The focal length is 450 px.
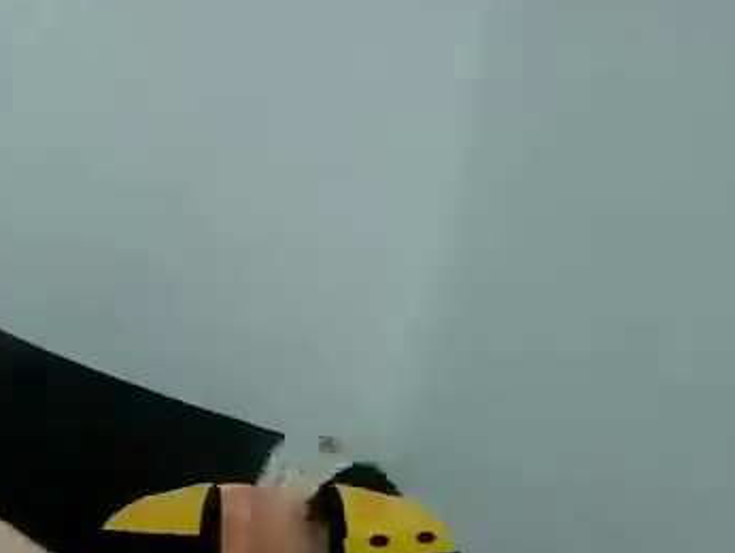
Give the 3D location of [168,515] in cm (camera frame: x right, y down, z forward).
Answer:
(-4.2, 5.4, 8.3)

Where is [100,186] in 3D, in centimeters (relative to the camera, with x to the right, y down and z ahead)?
(-31.7, -11.3, 46.4)

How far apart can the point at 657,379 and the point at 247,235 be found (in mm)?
446

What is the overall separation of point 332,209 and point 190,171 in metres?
0.179

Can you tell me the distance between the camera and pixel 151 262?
0.484 m

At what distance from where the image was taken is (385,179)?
557 mm

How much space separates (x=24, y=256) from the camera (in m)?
0.437

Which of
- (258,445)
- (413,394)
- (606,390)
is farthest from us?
(413,394)

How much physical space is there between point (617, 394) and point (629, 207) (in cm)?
13.7

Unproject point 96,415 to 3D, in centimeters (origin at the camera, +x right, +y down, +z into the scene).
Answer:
(-24.2, 12.9, 33.9)

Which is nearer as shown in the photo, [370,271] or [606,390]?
[606,390]

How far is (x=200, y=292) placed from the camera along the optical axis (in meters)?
0.501

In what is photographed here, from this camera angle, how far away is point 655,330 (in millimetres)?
253

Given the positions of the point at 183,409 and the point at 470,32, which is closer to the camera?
the point at 183,409

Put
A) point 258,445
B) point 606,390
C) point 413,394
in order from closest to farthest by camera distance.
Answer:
1. point 606,390
2. point 258,445
3. point 413,394

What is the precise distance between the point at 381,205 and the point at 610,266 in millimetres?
312

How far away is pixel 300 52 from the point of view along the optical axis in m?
0.523

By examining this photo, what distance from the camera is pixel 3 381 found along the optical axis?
29.7cm

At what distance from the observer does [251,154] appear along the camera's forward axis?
513 mm

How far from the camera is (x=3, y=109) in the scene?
41.8cm

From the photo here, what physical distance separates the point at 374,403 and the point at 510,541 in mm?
292

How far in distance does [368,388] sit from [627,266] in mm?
360

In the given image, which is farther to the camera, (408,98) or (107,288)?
(408,98)
